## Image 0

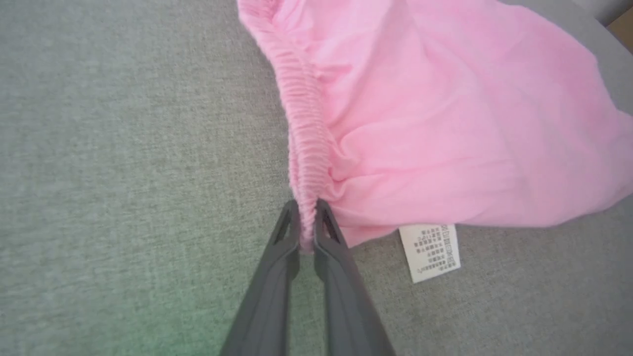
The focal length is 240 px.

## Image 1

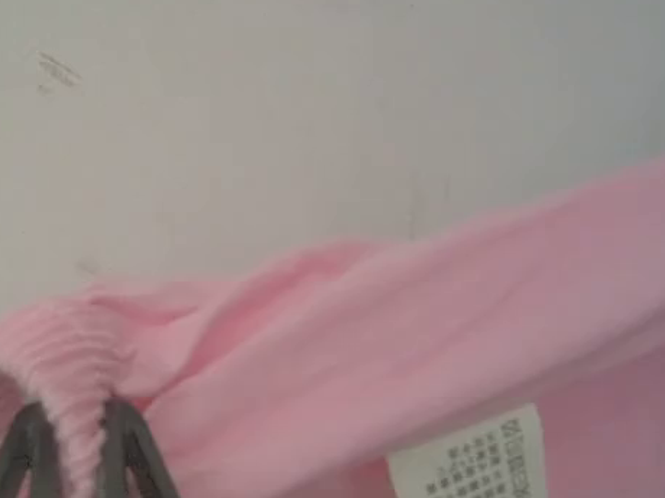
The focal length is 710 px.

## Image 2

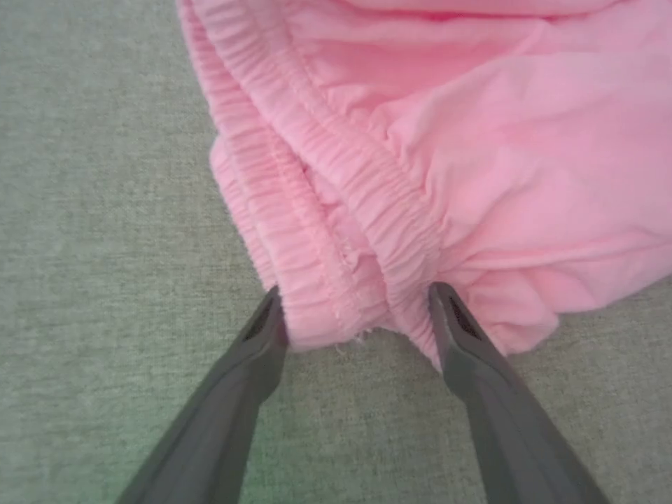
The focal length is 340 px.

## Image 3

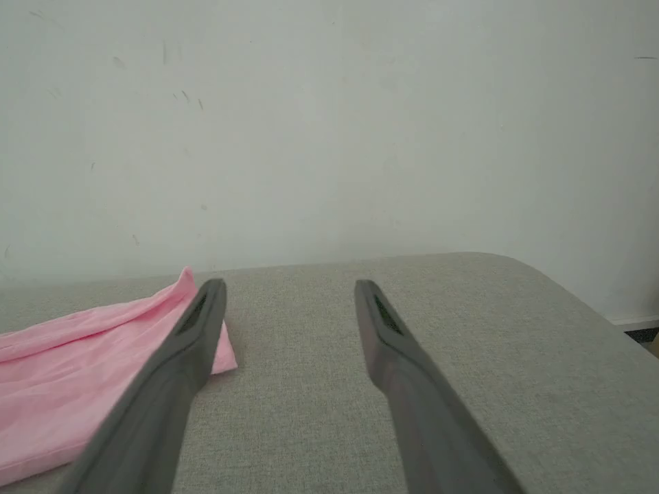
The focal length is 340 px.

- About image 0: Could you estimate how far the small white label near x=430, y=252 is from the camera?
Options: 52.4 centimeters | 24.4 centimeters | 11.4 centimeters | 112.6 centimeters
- 11.4 centimeters
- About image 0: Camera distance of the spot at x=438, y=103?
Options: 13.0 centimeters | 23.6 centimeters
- 13.0 centimeters
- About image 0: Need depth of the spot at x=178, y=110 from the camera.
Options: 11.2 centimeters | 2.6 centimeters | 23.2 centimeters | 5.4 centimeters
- 11.2 centimeters
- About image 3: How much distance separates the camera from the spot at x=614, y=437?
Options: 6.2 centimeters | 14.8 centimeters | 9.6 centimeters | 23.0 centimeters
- 23.0 centimeters
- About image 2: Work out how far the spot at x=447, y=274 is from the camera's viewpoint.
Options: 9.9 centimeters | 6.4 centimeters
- 9.9 centimeters
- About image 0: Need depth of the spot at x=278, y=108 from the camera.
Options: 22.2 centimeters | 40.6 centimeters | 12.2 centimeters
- 12.2 centimeters
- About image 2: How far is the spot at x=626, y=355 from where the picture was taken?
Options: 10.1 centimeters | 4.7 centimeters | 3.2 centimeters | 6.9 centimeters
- 10.1 centimeters
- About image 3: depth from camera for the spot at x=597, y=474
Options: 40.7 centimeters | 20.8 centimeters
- 20.8 centimeters
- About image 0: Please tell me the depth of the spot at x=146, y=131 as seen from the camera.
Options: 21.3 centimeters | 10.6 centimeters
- 10.6 centimeters
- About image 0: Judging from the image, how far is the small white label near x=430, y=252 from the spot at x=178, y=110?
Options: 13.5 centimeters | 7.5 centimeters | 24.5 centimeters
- 13.5 centimeters
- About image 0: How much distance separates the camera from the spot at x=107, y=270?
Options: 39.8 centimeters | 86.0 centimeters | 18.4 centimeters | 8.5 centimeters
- 8.5 centimeters
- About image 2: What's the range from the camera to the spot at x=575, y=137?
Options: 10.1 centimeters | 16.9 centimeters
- 10.1 centimeters
